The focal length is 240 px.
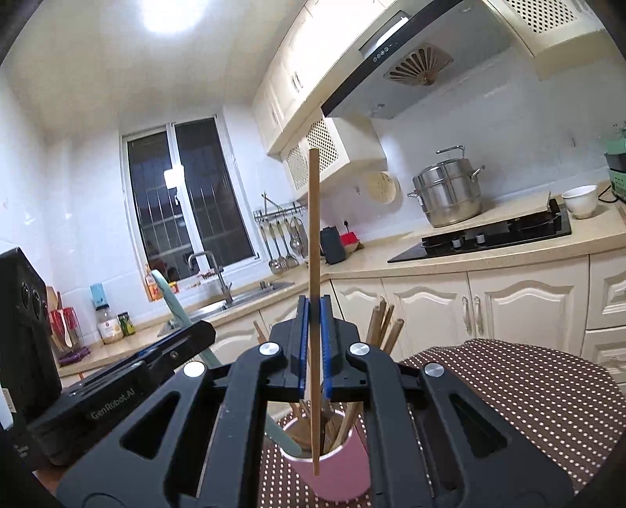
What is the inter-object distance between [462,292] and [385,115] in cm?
100.7

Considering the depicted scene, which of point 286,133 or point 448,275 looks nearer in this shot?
point 448,275

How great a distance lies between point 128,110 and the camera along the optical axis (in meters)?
1.172

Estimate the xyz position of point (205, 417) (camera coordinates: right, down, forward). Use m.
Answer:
(-0.032, 0.052, 0.052)

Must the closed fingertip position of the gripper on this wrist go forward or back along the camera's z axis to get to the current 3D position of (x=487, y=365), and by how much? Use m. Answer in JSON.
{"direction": "forward", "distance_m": 0.144}

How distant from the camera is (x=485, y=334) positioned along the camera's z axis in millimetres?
561

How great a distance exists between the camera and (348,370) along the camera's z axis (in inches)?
2.81

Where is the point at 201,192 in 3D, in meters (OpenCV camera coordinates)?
(-0.806, -0.352, 1.577)

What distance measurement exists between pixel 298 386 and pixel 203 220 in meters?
1.692

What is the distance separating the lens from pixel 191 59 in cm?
105.6

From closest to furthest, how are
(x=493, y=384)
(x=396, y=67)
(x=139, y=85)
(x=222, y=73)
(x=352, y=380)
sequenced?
(x=352, y=380), (x=493, y=384), (x=396, y=67), (x=139, y=85), (x=222, y=73)

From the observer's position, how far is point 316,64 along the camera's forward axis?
98.7cm

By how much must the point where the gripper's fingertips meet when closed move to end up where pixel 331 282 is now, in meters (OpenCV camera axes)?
(0.088, 0.176, 1.111)

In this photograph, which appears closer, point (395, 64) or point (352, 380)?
point (352, 380)

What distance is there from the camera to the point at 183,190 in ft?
4.961

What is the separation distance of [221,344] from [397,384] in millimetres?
1075

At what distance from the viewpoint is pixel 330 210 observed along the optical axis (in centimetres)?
194.6

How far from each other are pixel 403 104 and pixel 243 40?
1043 mm

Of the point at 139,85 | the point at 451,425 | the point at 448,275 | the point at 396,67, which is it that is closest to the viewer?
the point at 451,425

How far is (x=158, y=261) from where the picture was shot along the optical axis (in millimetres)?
1382

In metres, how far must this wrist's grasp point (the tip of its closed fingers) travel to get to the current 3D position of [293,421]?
0.178

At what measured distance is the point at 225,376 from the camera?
0.071 m

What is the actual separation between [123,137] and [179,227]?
3.030 feet

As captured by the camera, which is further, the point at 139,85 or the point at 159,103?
the point at 159,103

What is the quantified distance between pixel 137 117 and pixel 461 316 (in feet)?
7.536

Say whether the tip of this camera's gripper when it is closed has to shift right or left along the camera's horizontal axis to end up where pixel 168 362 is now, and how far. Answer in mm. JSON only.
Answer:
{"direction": "left", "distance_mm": 72}

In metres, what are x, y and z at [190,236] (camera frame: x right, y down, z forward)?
(-0.838, -0.037, 1.497)
